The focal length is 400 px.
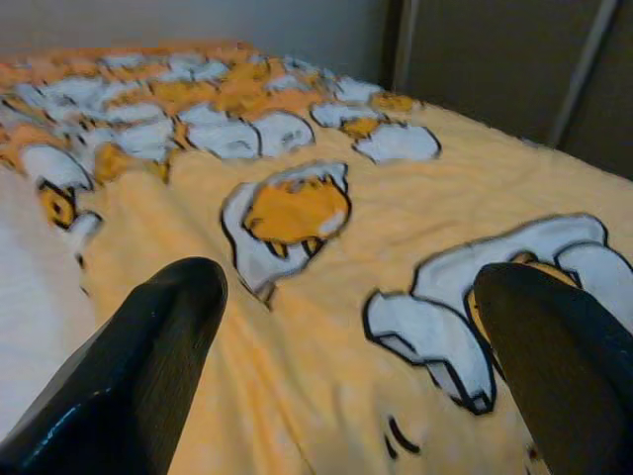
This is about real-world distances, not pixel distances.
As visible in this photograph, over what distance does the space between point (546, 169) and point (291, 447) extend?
51.1 cm

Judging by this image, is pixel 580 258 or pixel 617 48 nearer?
pixel 580 258

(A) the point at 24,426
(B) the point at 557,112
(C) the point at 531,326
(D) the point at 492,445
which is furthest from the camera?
(B) the point at 557,112

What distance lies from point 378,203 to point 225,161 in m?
0.219

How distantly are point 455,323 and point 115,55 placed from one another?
1054mm

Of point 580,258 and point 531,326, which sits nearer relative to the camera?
point 531,326

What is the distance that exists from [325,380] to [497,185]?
36.6 cm

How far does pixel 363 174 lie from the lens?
0.511 meters

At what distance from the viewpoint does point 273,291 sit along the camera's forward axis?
0.323 metres

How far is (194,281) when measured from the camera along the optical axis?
8.7 centimetres

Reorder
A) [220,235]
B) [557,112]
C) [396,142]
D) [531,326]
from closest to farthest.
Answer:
1. [531,326]
2. [220,235]
3. [396,142]
4. [557,112]

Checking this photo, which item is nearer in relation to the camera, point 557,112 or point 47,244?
point 47,244

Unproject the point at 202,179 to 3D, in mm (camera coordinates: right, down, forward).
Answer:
(-143, -73, 493)

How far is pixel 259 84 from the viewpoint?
81.8 cm

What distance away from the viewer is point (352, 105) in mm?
723

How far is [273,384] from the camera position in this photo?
9.29 inches

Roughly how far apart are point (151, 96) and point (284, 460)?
734mm

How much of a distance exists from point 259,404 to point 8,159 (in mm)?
515

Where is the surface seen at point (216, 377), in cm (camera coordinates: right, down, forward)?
(-6.0, 8.1, 23.5)

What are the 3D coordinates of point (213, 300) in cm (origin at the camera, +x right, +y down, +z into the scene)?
(-2.5, 1.4, 9.4)

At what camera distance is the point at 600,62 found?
100.4 cm

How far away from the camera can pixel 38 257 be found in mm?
387

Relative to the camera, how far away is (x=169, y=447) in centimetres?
7.4
